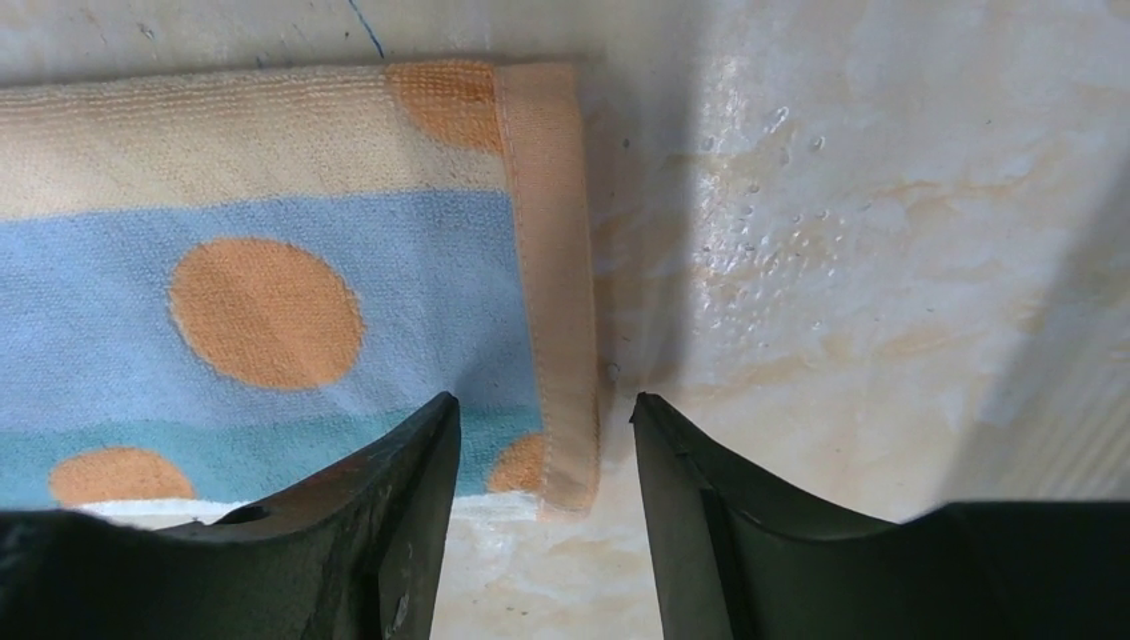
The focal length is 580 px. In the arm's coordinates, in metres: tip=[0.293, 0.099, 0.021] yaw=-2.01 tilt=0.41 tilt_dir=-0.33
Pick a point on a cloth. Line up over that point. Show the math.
Cloth: pixel (296, 236)
Spot straight below the gripper: (551, 395)
Gap right in the picture ≈ -0.058 m
Gap up in the picture ≈ 0.043 m
Picture right, in the arm's axes = (cos(yaw), sin(yaw)) = (cos(-2.01), sin(-2.01)) = (-0.425, -0.905)
Picture up, in the arm's axes = (-sin(yaw), cos(yaw)) = (0.905, -0.425)
Move = gap right · picture right + gap up · picture up = -0.058 · (-0.425, -0.905) + 0.043 · (0.905, -0.425) = (0.064, 0.034) m
New position = tip + move = (0.293, 0.099) + (0.064, 0.034) = (0.357, 0.133) m
Distance to move = √(0.064² + 0.034²) = 0.072 m
Already lined up (within 0.02 m)? 0.072 ≥ 0.02, so no
